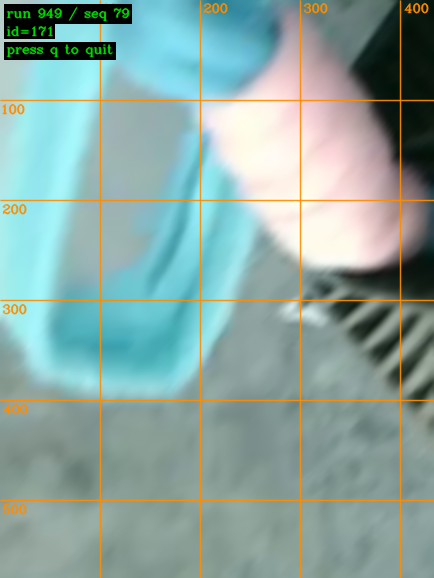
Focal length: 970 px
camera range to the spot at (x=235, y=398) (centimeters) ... 25.8
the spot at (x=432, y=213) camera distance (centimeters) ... 11.7
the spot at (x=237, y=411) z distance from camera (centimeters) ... 25.9
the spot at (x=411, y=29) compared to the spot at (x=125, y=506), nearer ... spot at (x=411, y=29)
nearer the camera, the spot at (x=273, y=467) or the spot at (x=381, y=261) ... spot at (x=381, y=261)
